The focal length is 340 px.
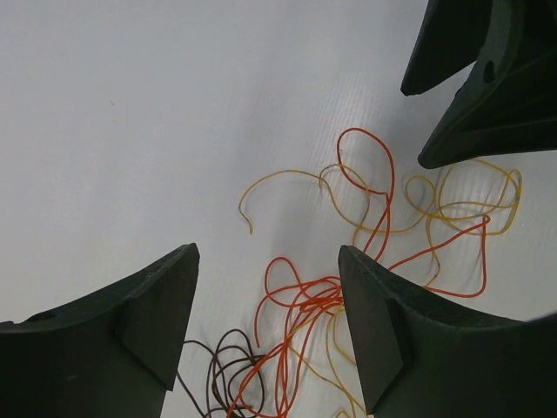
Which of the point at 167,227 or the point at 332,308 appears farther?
the point at 167,227

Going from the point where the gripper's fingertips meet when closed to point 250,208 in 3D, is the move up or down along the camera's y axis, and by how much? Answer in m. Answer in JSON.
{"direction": "up", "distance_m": 0.021}

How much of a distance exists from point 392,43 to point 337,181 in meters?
0.124

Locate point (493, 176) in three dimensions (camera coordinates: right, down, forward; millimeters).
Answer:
(157, -28, 251)

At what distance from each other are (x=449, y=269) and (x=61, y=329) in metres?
0.249

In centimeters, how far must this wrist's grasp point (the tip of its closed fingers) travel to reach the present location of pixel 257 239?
12.7

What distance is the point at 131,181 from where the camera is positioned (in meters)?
0.304

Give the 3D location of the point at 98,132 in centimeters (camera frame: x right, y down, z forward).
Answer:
(-17.1, -7.6, 31.7)

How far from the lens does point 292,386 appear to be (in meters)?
0.255

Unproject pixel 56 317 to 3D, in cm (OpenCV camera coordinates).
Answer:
(-4.9, 2.2, 7.3)

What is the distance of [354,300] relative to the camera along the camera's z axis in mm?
120

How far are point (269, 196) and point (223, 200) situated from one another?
0.040m

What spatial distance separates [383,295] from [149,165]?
0.267m

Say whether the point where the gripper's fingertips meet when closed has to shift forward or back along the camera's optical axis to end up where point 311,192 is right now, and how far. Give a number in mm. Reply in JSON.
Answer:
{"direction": "forward", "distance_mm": 124}

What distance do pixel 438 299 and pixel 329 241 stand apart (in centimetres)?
18.0

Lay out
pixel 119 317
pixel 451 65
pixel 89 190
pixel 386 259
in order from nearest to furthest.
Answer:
1. pixel 119 317
2. pixel 451 65
3. pixel 386 259
4. pixel 89 190

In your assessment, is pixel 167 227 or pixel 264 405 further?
pixel 167 227

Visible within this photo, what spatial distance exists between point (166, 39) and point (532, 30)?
0.984 ft

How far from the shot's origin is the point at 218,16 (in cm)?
31.1

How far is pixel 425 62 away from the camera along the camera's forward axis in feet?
0.662

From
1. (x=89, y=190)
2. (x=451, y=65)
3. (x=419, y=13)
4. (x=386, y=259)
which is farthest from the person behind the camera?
(x=89, y=190)

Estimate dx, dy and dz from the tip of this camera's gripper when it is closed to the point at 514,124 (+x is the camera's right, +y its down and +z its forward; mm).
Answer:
(110, -56, 0)

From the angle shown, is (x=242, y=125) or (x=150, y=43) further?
(x=150, y=43)

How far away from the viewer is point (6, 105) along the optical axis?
1.118 ft

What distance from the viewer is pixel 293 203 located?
0.275 metres

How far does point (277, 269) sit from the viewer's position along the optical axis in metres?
0.270

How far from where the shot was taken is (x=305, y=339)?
25.8 centimetres
